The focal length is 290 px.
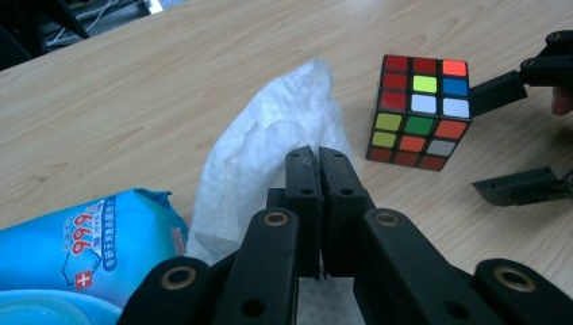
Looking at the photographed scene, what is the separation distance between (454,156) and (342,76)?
12.4cm

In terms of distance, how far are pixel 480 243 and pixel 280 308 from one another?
0.618 ft

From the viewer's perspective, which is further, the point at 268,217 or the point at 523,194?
the point at 523,194

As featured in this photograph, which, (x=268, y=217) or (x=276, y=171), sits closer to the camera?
(x=268, y=217)

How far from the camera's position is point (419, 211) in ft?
0.662

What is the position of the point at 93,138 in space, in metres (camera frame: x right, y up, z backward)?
(-0.179, 0.022, -0.271)

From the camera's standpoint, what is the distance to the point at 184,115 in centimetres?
27.5

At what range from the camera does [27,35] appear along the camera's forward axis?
4.241 ft

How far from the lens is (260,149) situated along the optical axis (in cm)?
12.4

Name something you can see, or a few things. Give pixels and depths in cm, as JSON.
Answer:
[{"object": "crumpled white wet wipe", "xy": [270, 144], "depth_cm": 12.5}]

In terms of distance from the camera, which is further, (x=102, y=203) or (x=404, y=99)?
(x=404, y=99)

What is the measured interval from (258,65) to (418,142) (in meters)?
0.182

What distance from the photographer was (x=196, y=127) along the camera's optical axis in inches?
10.43

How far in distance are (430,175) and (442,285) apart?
183 millimetres

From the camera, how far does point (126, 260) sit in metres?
0.136

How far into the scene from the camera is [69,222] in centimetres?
14.4

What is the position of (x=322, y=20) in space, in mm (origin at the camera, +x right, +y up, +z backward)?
(41, 164, -338)

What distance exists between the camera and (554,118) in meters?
0.233
